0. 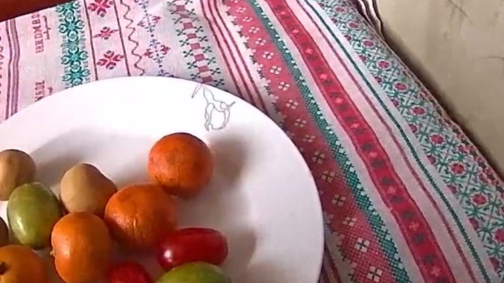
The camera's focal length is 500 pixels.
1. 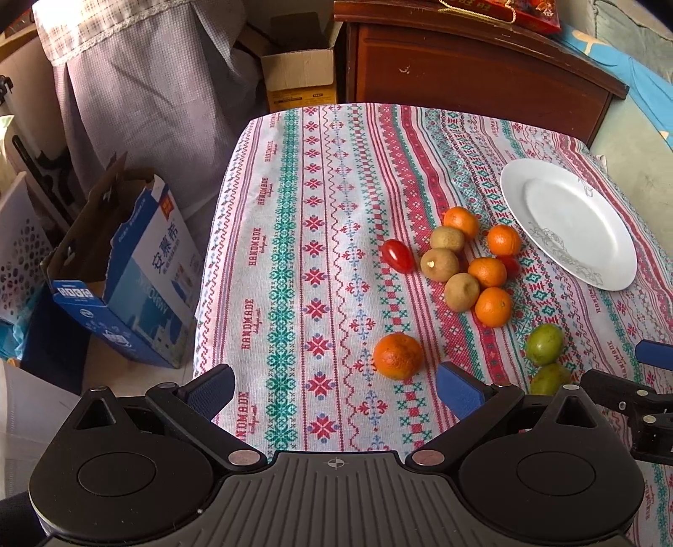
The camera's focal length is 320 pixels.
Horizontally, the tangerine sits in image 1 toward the right.
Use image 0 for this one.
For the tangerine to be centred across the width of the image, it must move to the right.
